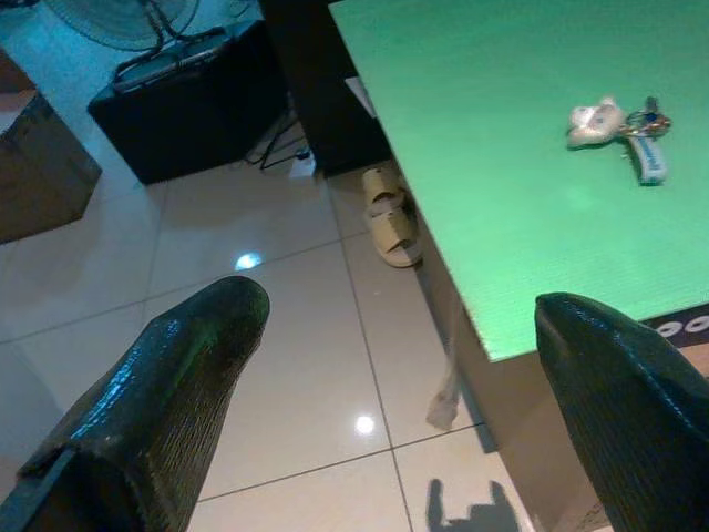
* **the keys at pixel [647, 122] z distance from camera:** 34.1 centimeters
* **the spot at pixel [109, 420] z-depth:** 5.8 centimeters
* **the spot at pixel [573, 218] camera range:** 30.7 centimeters
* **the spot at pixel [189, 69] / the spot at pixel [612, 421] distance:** 137.8 centimeters
